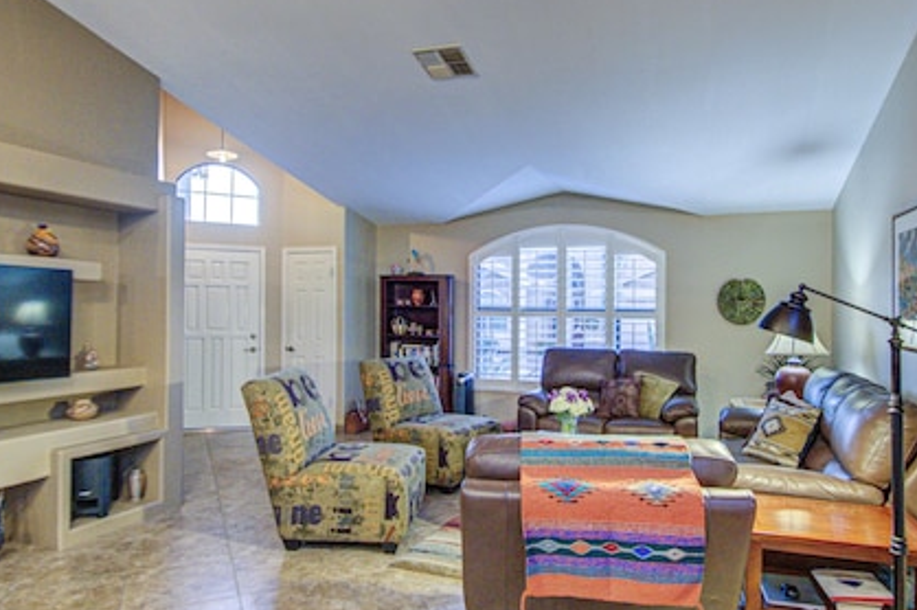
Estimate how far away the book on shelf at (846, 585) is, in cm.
229.5
